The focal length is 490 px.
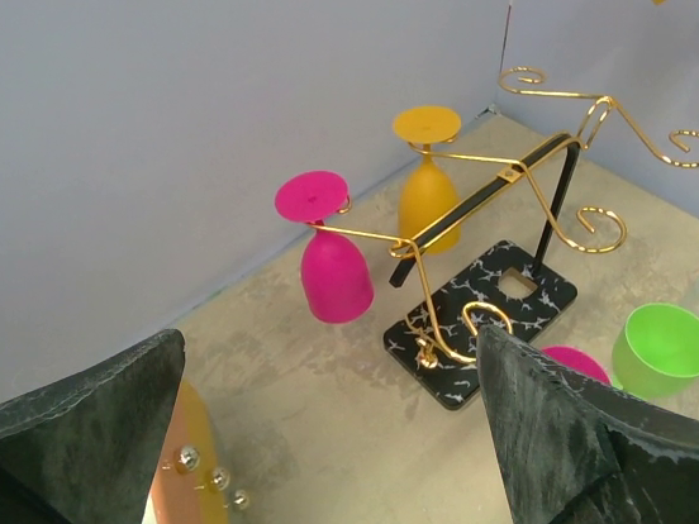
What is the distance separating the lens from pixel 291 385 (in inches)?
26.38

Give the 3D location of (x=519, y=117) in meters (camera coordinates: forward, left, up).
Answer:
(0.994, -0.348, 0.297)

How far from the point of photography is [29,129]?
49.3cm

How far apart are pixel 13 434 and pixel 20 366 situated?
0.68 metres

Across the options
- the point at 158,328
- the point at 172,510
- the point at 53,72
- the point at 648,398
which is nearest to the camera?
the point at 172,510

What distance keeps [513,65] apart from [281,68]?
1.723 feet

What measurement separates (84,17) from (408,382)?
55.1 cm

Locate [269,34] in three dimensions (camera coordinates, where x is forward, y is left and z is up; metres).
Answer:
(0.607, 0.100, 0.283)

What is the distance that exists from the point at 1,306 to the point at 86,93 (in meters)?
0.27

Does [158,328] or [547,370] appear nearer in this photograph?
[547,370]

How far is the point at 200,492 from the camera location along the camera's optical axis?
0.43 m

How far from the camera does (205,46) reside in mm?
563

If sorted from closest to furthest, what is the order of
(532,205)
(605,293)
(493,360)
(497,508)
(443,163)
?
(493,360) → (497,508) → (605,293) → (532,205) → (443,163)

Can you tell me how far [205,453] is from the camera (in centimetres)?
48.5

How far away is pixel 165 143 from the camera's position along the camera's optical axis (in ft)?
1.96

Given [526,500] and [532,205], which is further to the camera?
[532,205]

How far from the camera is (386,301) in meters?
0.74

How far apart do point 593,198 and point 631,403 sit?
837 millimetres

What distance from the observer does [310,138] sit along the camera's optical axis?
0.75 m

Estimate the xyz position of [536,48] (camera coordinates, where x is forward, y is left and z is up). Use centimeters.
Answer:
(88.8, -34.3, 39.2)

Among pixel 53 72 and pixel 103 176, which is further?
pixel 103 176

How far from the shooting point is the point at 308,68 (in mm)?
673

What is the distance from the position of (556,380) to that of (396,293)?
2.126 feet
